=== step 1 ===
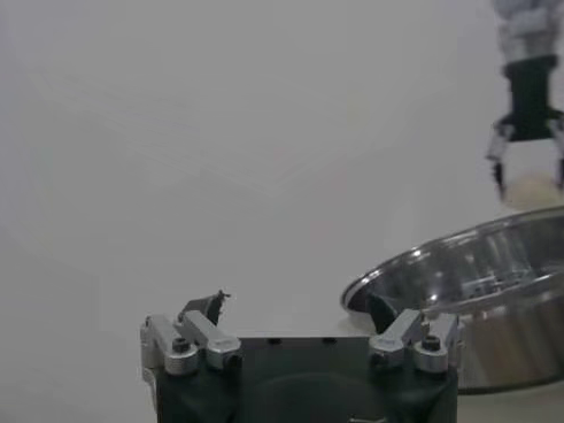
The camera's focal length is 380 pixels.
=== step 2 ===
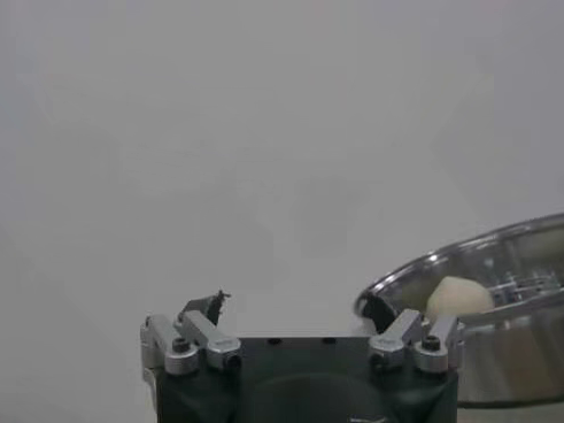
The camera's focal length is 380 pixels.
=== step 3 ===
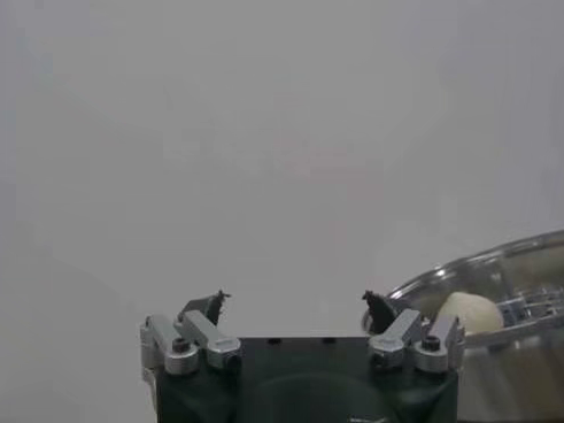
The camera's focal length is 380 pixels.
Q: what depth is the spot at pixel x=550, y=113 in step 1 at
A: 52.1 centimetres
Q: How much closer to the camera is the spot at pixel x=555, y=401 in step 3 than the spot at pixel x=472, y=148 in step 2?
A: 53.0 centimetres
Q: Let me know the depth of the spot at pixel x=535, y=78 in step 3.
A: 83.8 centimetres
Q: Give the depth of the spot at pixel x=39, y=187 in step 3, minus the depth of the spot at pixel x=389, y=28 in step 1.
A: -14.2 centimetres
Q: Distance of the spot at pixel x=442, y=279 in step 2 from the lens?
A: 48.5 centimetres
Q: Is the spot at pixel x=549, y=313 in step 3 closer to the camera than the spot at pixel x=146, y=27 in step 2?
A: Yes
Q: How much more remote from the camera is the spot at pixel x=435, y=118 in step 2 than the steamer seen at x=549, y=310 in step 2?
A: 52.1 centimetres
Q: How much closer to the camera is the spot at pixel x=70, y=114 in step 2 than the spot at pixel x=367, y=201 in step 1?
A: 10.8 centimetres
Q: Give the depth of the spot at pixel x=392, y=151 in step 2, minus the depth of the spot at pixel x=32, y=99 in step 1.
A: 12.0 centimetres
